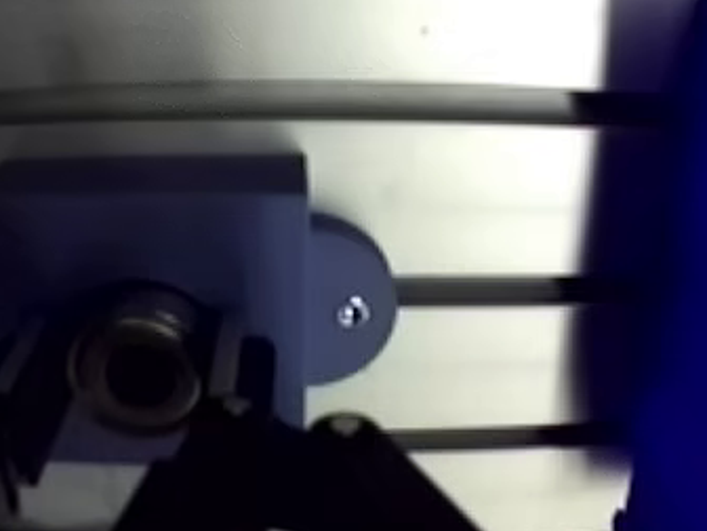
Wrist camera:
Give an estimate of the distance between the spot at pixel (135, 186) and the spot at pixel (491, 85).
(A) 3.4 in
(B) 7.4 in
(C) 1.6 in
(D) 16.1 in
=> (A)
Does the spot at pixel (405, 277) or the spot at pixel (95, 7) sit farther from the camera?
(A) the spot at pixel (405, 277)
(B) the spot at pixel (95, 7)
=> (A)
The spot at pixel (405, 277) to the spot at pixel (379, 43), how far?
(A) 1.6 in
(B) 2.5 in
=> (B)
distance camera the spot at pixel (379, 43)
(A) 11.9 in
(B) 20.4 in
(C) 7.0 in
(D) 34.9 in
=> (C)
How far away does the spot at pixel (659, 454) sit from the point where this was shot?
(A) 8.2 in
(B) 30.0 in
(C) 19.5 in
(D) 12.6 in
=> (A)
Depth to the spot at pixel (135, 186), please.
(A) 6.6 in
(B) 9.8 in
=> (A)
